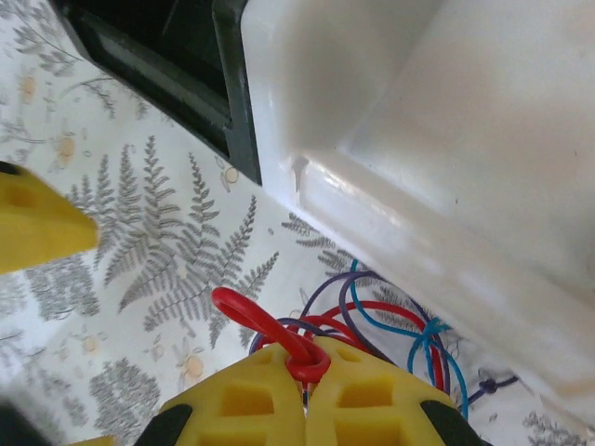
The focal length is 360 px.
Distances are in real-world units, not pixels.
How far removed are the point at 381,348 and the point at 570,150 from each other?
96 mm

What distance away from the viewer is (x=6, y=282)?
254 mm

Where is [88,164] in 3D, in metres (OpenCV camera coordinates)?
(-0.126, -0.035, 0.215)

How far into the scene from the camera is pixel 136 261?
20.1 cm

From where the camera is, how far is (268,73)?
78 millimetres

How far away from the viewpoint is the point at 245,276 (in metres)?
0.171

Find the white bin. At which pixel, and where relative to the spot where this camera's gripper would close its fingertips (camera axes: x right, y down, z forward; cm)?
(418, 139), offset (4.3, -6.7, 4.2)

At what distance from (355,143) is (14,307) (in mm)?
262

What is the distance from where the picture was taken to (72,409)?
22.8 centimetres

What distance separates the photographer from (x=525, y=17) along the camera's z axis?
0.119 metres

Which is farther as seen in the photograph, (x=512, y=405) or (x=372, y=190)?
(x=512, y=405)

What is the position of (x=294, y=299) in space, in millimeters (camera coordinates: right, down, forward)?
(-3, 34, 161)

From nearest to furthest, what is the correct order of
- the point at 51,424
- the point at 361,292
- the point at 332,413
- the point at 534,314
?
1. the point at 332,413
2. the point at 534,314
3. the point at 361,292
4. the point at 51,424

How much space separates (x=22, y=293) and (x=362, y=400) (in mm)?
268

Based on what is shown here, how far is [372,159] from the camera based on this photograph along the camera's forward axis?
144 millimetres

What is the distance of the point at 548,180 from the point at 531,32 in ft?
0.162

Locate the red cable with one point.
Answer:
(246,317)

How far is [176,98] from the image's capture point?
13.0 centimetres

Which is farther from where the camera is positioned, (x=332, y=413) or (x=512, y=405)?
(x=512, y=405)
